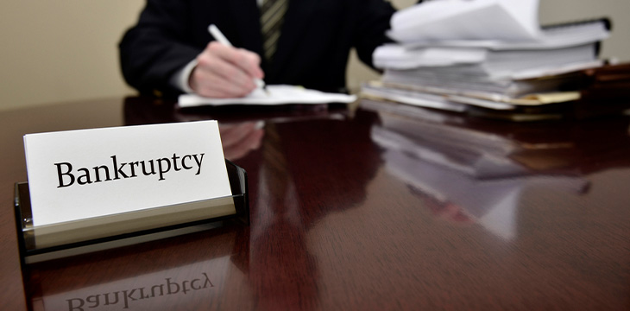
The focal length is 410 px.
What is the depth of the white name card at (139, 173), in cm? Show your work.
Endpoints: (28, 181), (223, 156)
Physical size: about 9.5 cm
Size in the image = sqrt((223 - 28)^2 + (181 - 156)^2) = 197 px
Distance = focal length * physical size / size in the image = 410 * 9.5 / 197 = 19.8 cm
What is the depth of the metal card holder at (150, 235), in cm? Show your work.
Endpoints: (16, 225), (248, 198)
Physical size: about 11.4 cm
Size in the image = sqrt((248 - 16)^2 + (225 - 198)^2) = 234 px
Distance = focal length * physical size / size in the image = 410 * 11.4 / 234 = 20.0 cm
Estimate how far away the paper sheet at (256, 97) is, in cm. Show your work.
Endpoints: (177, 99), (354, 95)
Physical size: about 32.1 cm
Size in the image = sqrt((354 - 177)^2 + (99 - 95)^2) = 177 px
Distance = focal length * physical size / size in the image = 410 * 32.1 / 177 = 74.4 cm
